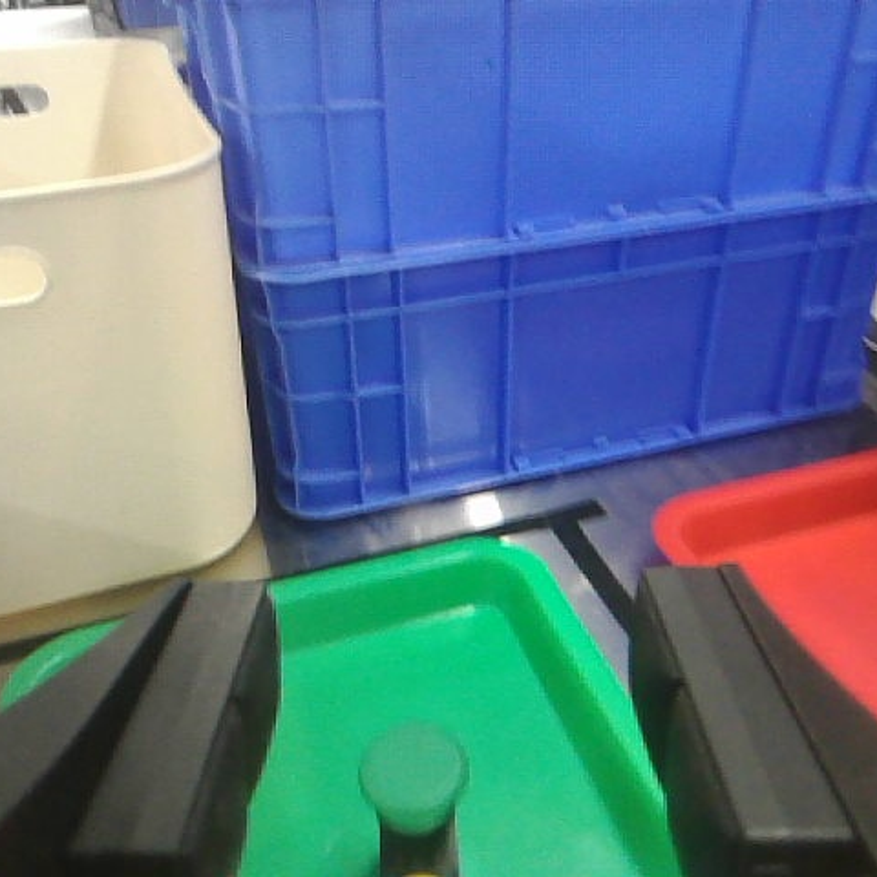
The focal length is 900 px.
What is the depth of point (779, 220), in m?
0.537
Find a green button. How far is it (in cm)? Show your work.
Location: (413, 792)
Edges: (368, 799), (459, 799)
Apparent span = 459 − 368 = 91 px
Real span ≈ 3.0 cm
Depth = focal length × real span ÷ apparent span = 900 × 3.0 ÷ 91 = 29.7 cm
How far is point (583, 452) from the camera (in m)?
0.582
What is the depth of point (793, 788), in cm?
7.5
